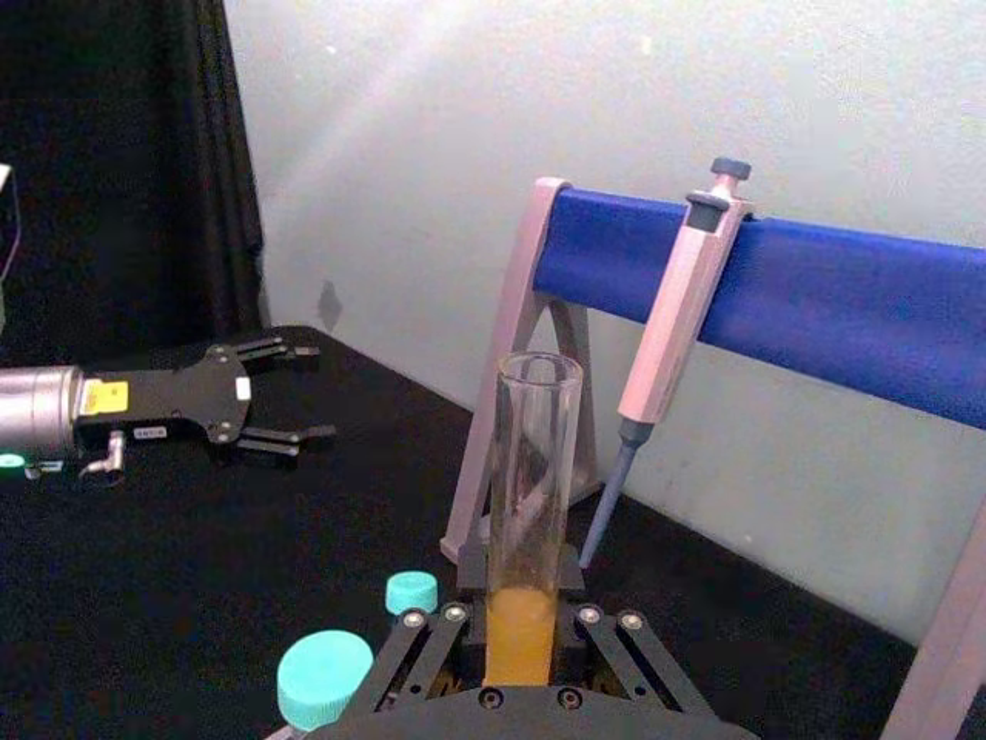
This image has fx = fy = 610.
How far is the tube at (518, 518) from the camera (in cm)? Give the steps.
Physical size ≈ 1.6 cm
Edges: (490, 516), (565, 523)
Apparent size = sqrt((565 - 490)^2 + (523 - 516)^2) = 75 px
Depth = focal length * physical size / apparent size = 610 * 1.6 / 75 = 13.0 cm
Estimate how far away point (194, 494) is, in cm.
51.1
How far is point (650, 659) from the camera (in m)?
0.123
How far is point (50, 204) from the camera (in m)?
0.802
